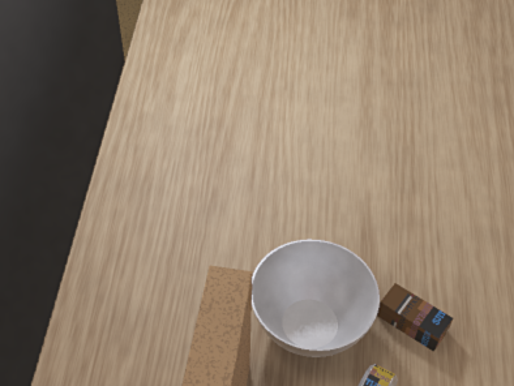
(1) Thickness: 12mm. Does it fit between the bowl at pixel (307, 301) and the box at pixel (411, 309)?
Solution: Yes.
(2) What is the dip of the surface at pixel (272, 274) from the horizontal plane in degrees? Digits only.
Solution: 66
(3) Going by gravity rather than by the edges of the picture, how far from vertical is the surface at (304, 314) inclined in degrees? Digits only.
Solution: 90
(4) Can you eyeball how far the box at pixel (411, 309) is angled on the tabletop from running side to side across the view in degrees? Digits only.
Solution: 37
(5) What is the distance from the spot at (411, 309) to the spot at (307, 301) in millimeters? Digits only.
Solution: 140
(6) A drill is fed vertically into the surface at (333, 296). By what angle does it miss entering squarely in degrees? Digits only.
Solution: 49
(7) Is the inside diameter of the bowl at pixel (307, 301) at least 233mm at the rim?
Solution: No.
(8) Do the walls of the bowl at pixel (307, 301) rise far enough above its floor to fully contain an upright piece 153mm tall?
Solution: No.
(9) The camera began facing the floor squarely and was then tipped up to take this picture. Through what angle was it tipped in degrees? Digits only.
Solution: 39
